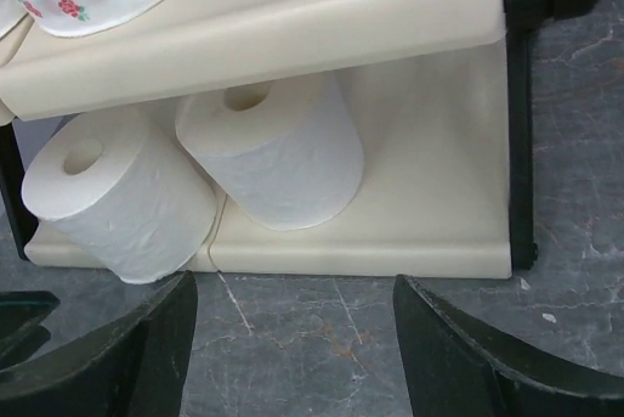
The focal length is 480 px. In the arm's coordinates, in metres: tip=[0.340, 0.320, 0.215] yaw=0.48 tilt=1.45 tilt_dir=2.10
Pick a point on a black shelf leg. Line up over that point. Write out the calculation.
Black shelf leg: pixel (5, 168)
Going straight down, the gripper lands at: (414, 409)
Gap right in the image: about -0.308 m
Gap up in the image: about 0.202 m
Image right, in the arm's axes = (cos(yaw), sin(yaw)) = (cos(0.48), sin(0.48)) = (0.887, 0.462)
Image up, in the arm's axes = (-sin(yaw), cos(yaw)) = (-0.462, 0.887)
Move = gap right * image right + gap up * image up = -0.308 * (0.887, 0.462) + 0.202 * (-0.462, 0.887) = (-0.367, 0.037) m
Target = tip + move = (0.340, 0.320) + (-0.367, 0.037) = (-0.027, 0.357) m
Distance to move = sqrt((-0.367)^2 + 0.037^2) = 0.369 m
Lined up to begin with (within 0.02 m)? 0.369 >= 0.02, so no
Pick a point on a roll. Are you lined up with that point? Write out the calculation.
Roll: pixel (281, 146)
Going straight down, the gripper lands at: (414, 409)
Gap right in the image: about -0.047 m
Gap up in the image: about 0.148 m
Image right, in the arm's axes = (cos(yaw), sin(yaw)) = (cos(0.48), sin(0.48)) = (0.887, 0.462)
Image up, in the arm's axes = (-sin(yaw), cos(yaw)) = (-0.462, 0.887)
Move = gap right * image right + gap up * image up = -0.047 * (0.887, 0.462) + 0.148 * (-0.462, 0.887) = (-0.110, 0.110) m
Target = tip + move = (0.340, 0.320) + (-0.110, 0.110) = (0.230, 0.430) m
Distance to move = sqrt((-0.110)^2 + 0.110^2) = 0.156 m
Lined up (within 0.02 m)? 0.156 >= 0.02, so no
